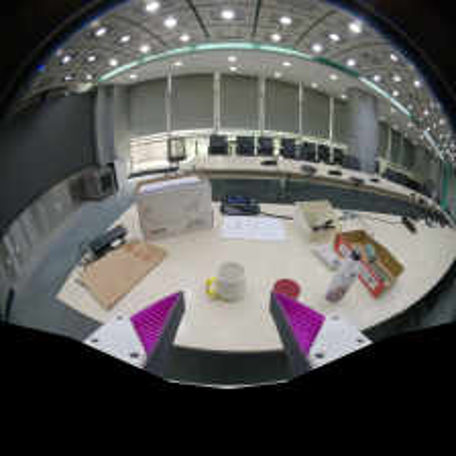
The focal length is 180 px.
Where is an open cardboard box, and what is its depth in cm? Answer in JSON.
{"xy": [369, 253], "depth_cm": 59.1}
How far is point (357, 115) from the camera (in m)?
2.82
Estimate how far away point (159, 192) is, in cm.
63.2
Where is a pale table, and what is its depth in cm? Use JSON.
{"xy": [214, 249], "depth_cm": 68.7}
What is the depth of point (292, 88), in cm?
406.1
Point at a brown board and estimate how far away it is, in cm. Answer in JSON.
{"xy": [123, 269], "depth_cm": 55.5}
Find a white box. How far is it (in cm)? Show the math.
Position in the image: (174, 204)
Edge pixels: (139, 212), (210, 199)
Size in pixels = sqrt((210 - 139)^2 + (212 - 199)^2) = 72 px
Actual size ≈ 29.3 cm
Depth = focal length * actual size / size in pixels = 180 * 29.3 / 72 = 73.2 cm
